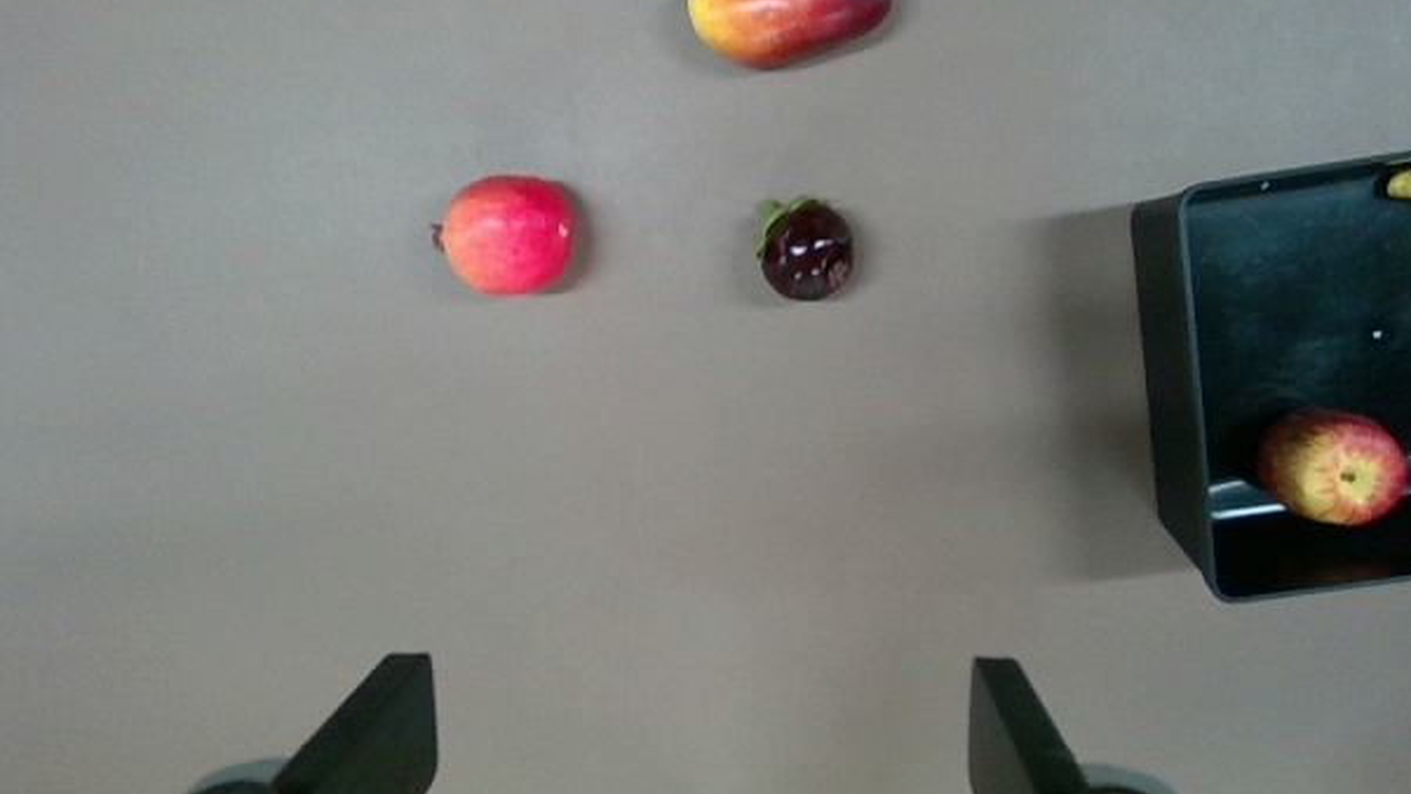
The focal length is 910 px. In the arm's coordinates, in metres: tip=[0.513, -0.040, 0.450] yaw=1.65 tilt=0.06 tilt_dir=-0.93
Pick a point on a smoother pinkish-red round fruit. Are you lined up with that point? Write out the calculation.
Smoother pinkish-red round fruit: at (503, 233)
Spot straight below the gripper: (780, 369)
Gap right in the picture ≈ -0.163 m
Gap up in the picture ≈ 0.093 m
Picture right, in the arm's axes = (cos(yaw), sin(yaw)) = (cos(1.65), sin(1.65)) = (-0.079, 0.997)
Picture up, in the arm's axes = (-sin(yaw), cos(yaw)) = (-0.997, -0.079)
Move = gap right × picture right + gap up × picture up = -0.163 × (-0.079, 0.997) + 0.093 × (-0.997, -0.079) = (-0.080, -0.170) m
Target = tip + move = (0.513, -0.040) + (-0.080, -0.170) = (0.433, -0.210) m
Distance to move = √((-0.080)² + (-0.170)²) = 0.188 m
Lined up (within 0.02 m)? 0.188 ≥ 0.02, so no
